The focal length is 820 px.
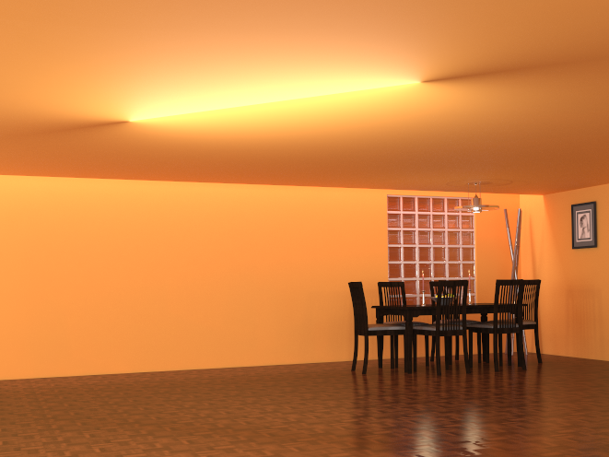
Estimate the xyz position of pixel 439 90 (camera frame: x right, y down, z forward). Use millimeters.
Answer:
(667, -677, 4030)

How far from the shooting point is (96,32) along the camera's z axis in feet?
10.2

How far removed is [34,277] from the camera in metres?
7.26

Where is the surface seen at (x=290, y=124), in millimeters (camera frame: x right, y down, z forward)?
(-79, -608, 4848)

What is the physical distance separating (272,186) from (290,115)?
353cm

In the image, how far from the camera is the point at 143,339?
755cm

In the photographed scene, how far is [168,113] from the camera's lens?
4527 mm

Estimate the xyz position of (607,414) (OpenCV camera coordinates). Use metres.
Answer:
(1.75, 1.07, 4.59)

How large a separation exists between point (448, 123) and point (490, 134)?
50 cm

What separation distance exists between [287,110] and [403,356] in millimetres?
4627

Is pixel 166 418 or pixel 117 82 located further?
pixel 166 418

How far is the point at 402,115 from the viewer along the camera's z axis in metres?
4.61

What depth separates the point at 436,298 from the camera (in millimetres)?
7372

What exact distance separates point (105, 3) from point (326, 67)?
111 centimetres

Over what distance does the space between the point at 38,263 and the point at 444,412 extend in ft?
13.5

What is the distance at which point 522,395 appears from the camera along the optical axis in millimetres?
5431

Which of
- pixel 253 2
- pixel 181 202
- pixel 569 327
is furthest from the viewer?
pixel 569 327

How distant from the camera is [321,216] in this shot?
27.1ft

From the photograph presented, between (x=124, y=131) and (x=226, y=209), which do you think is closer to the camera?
(x=124, y=131)

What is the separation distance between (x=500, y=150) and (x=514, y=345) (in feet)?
12.4

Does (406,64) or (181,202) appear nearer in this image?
(406,64)

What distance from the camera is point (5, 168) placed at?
6463 mm

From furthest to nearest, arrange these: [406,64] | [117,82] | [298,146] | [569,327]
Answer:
[569,327] → [298,146] → [117,82] → [406,64]
